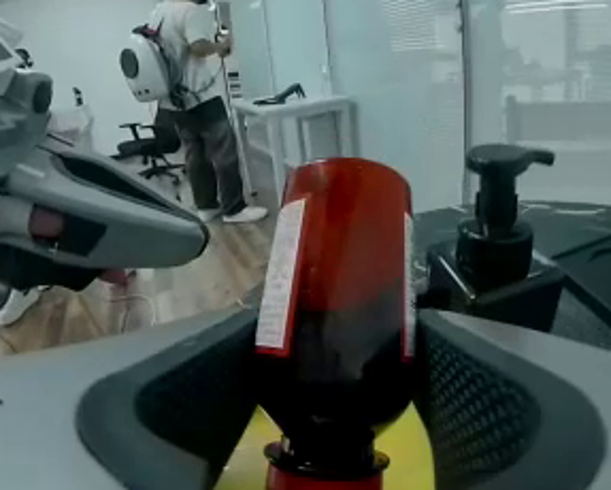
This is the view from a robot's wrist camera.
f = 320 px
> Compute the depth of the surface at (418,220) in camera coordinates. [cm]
50.0
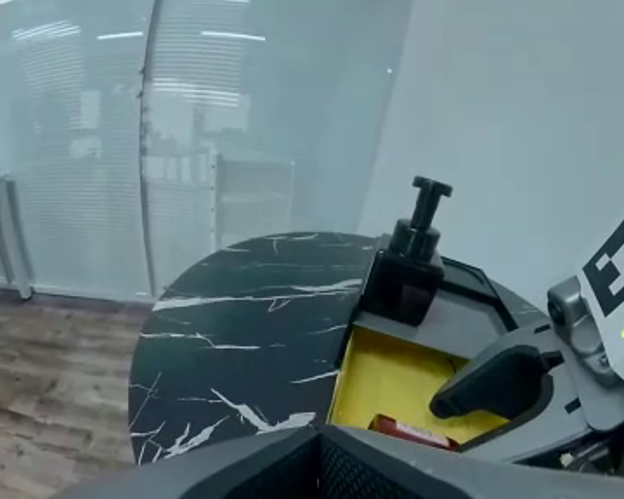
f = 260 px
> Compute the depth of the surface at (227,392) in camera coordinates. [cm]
21.5
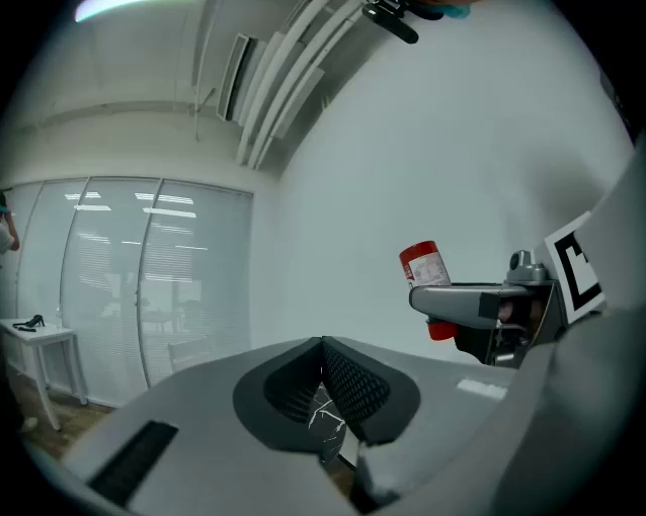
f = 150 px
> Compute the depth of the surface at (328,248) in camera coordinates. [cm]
84.6
